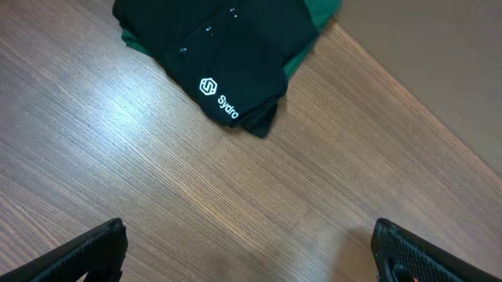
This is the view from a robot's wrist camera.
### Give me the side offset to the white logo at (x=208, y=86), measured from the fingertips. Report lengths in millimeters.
That's 57 mm left.

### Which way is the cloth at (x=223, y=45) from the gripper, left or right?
For the cloth at (x=223, y=45), it's left.

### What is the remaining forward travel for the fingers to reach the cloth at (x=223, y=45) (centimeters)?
Approximately 28.0 cm.

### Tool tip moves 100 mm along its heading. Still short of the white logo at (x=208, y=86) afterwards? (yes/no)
Yes.

